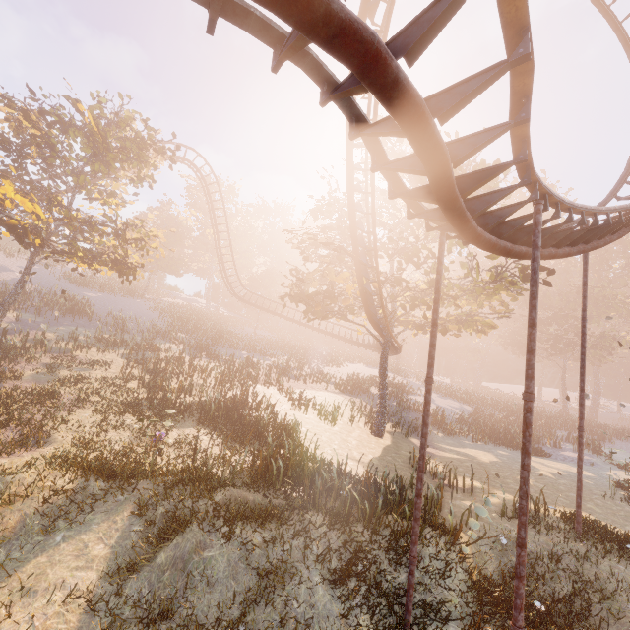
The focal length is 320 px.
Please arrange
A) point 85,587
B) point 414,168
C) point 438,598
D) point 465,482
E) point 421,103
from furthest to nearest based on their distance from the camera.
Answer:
point 465,482 → point 438,598 → point 85,587 → point 414,168 → point 421,103

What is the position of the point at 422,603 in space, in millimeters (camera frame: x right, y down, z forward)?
(2558, 6857, 7477)

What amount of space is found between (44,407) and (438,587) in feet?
51.0

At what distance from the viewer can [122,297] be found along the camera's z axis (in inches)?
1735

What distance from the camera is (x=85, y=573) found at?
716 centimetres

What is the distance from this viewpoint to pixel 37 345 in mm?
20328

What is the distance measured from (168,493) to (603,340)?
184ft

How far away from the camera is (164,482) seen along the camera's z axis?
31.8 ft

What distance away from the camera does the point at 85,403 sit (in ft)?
48.4

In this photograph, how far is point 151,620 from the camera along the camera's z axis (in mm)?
6426

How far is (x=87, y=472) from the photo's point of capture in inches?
365

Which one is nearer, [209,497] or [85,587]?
[85,587]

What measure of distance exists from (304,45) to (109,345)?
24.9 meters

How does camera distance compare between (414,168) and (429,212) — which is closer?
(414,168)

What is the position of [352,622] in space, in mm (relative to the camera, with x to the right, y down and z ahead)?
(812, 6592, 6750)

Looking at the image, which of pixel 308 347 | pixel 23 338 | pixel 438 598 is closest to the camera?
pixel 438 598

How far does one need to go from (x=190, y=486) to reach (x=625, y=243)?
7075cm

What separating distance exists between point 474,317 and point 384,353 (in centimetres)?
772

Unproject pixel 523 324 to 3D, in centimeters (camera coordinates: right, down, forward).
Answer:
(3478, 156, 5262)

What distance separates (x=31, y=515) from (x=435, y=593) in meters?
10.2

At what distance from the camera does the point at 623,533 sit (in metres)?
12.3

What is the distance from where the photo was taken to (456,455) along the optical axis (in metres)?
20.3

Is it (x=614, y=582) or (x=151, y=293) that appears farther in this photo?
(x=151, y=293)
